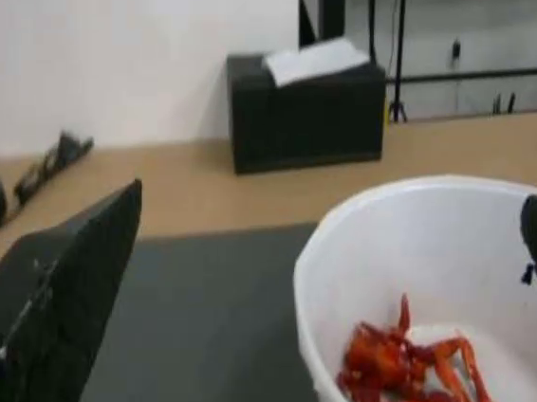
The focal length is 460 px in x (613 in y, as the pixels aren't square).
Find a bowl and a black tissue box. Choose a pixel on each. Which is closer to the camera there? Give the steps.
Bowl: at (437, 240), depth ≈ 34.7 cm
Black tissue box: at (314, 121), depth ≈ 60.8 cm
Depths: 34.7 < 60.8
Closer to the camera: bowl
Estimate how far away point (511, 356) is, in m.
0.327
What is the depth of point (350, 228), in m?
0.322
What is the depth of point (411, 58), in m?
3.144
